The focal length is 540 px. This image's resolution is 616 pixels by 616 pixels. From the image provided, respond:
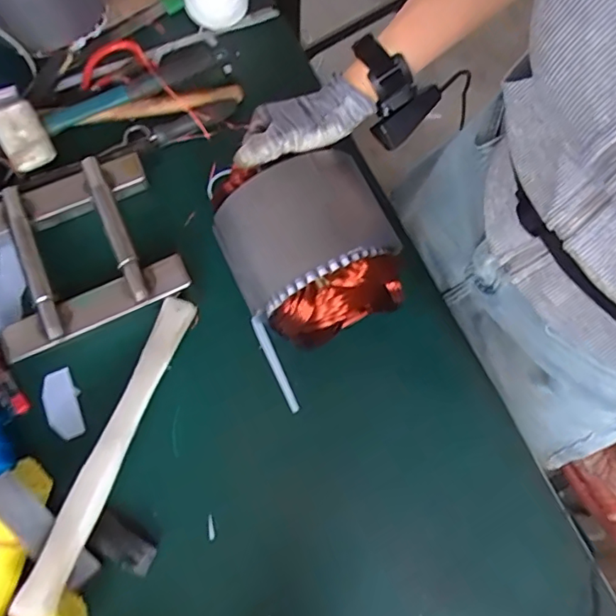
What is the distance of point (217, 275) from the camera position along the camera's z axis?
0.584 m

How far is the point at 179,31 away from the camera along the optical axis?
67.3cm

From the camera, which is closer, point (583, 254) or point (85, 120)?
point (583, 254)

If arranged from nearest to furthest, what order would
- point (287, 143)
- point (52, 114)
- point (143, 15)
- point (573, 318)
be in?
point (573, 318) → point (287, 143) → point (52, 114) → point (143, 15)

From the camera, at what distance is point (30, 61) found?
65.4 centimetres

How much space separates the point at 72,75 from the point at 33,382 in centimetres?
37.1

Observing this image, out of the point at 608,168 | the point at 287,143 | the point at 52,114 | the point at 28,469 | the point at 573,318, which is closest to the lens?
the point at 608,168

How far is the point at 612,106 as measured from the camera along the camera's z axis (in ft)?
0.776

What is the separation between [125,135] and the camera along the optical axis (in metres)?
0.617

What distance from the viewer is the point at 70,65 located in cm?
63.1

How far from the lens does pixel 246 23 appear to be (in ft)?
2.248

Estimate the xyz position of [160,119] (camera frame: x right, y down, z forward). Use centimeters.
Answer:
(-17.5, -22.5, 62.0)

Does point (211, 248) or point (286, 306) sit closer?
point (286, 306)

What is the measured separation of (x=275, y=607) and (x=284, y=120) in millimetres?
449

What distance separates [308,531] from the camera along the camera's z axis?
550 millimetres

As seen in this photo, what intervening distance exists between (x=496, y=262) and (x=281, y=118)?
223mm

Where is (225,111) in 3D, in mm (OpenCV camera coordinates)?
(-102, -243, 644)

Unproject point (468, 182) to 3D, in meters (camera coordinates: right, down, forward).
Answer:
(0.155, -0.123, 0.511)

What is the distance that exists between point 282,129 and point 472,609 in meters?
0.476

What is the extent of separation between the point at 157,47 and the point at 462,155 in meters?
0.414

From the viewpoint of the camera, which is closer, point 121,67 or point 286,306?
point 286,306

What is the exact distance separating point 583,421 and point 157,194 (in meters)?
0.515

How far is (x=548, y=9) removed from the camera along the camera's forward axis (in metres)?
0.249
